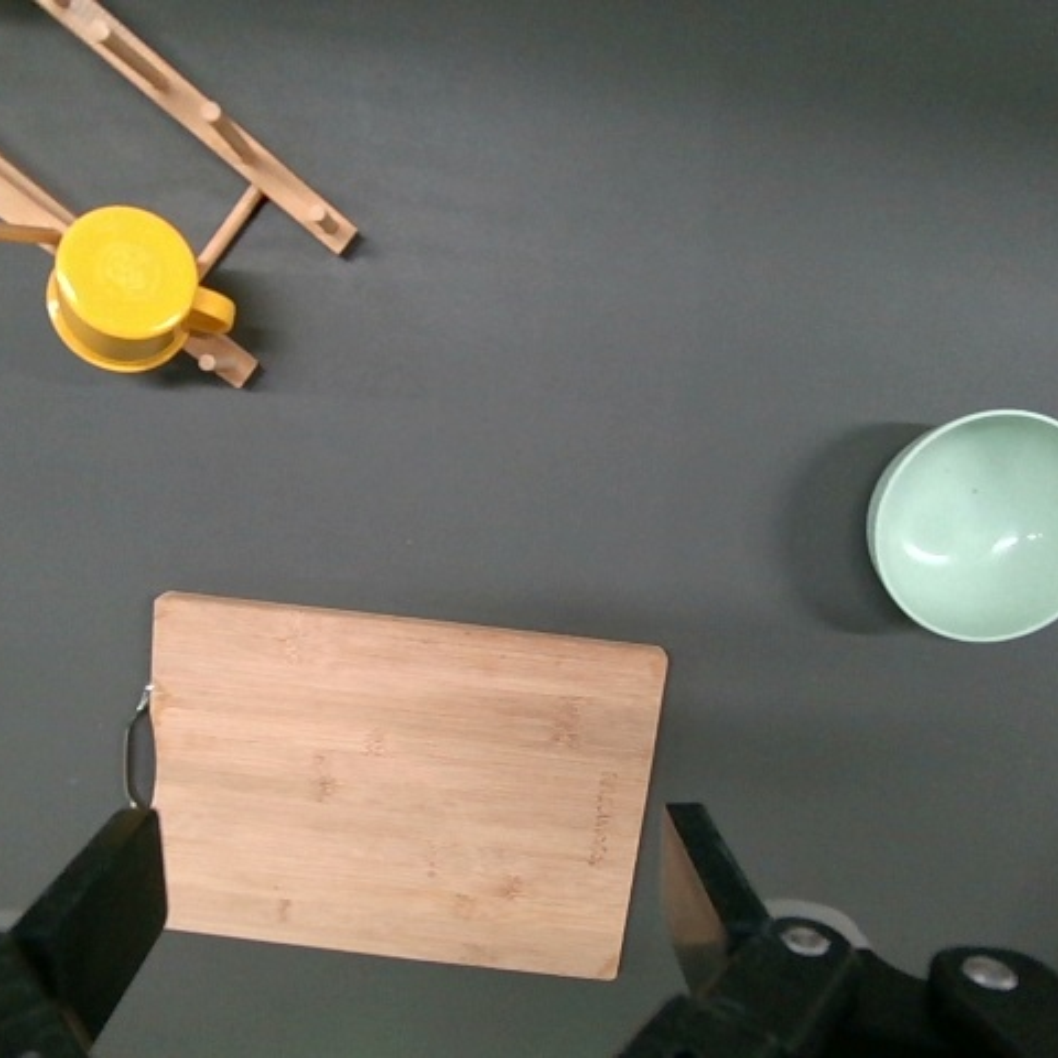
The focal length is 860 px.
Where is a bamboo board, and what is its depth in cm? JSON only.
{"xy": [402, 787], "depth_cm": 56.5}
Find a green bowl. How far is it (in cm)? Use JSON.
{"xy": [995, 508], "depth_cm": 52.5}
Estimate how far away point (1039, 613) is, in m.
0.497
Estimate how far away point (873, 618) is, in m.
0.549
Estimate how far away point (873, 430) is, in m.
0.528
